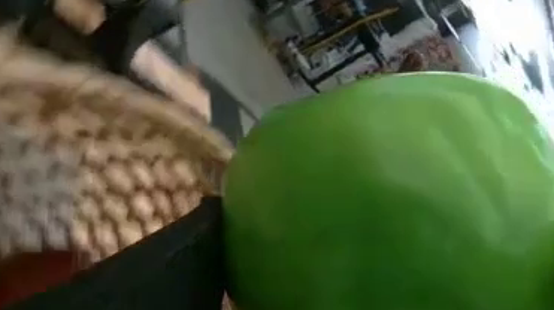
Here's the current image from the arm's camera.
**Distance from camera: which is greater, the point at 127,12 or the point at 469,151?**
point at 127,12

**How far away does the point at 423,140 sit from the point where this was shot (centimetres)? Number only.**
7.9

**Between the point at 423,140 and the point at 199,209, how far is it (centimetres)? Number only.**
4.8

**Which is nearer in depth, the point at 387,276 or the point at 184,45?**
point at 387,276

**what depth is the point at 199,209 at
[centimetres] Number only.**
10.3

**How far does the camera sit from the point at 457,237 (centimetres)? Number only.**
7.6

